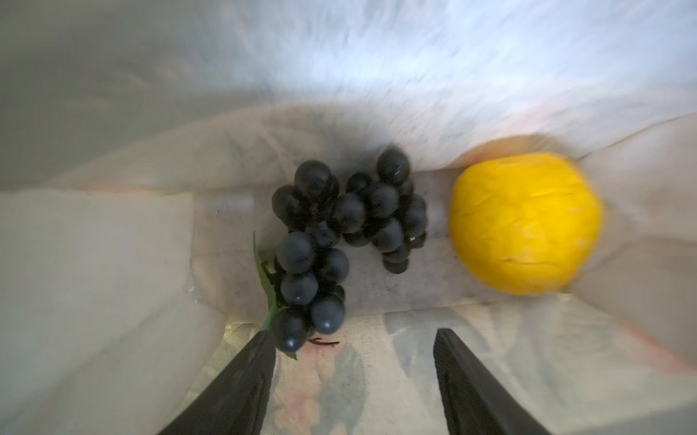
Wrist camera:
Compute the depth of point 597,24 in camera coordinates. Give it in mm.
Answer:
approximately 69 millimetres
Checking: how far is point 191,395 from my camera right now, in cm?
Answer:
approximately 13.2 centimetres
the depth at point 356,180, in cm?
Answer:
approximately 13.4 centimetres
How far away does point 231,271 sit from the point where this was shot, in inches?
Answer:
approximately 7.0 inches
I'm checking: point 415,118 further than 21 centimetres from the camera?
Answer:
no
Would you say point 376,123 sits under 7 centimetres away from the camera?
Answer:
no
